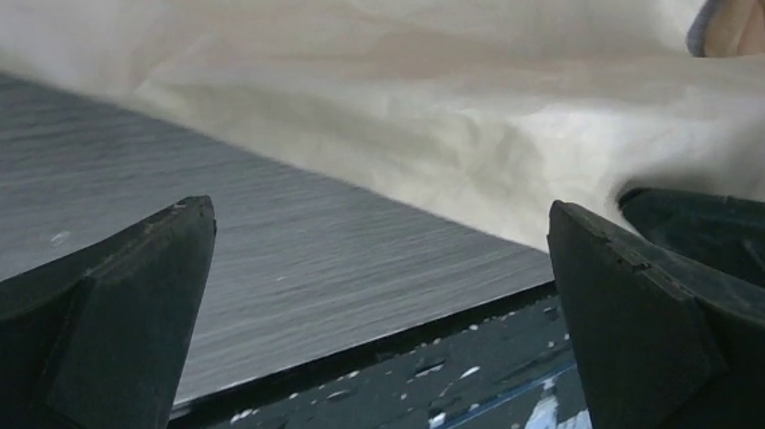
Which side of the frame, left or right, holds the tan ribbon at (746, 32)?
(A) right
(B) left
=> A
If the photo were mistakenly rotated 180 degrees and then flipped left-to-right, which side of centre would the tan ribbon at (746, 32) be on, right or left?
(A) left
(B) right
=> B
